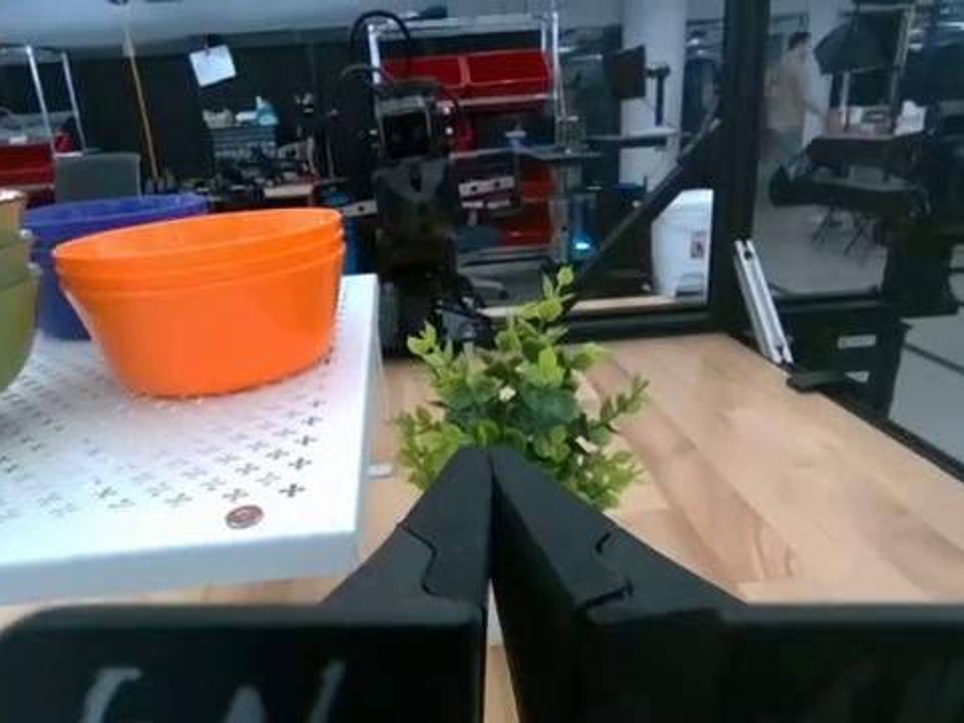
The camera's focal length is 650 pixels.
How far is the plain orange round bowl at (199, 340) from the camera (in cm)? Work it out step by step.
Real size ≈ 9.7 cm
Edges: (94, 342), (334, 314)
Size in pixels = √((334 - 94)² + (342 - 314)²) = 242 px
Depth = focal length · real size / size in pixels = 650 · 9.7 / 242 = 26.1 cm
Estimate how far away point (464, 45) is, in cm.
420.4
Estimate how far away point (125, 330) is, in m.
0.250
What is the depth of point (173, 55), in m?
4.101
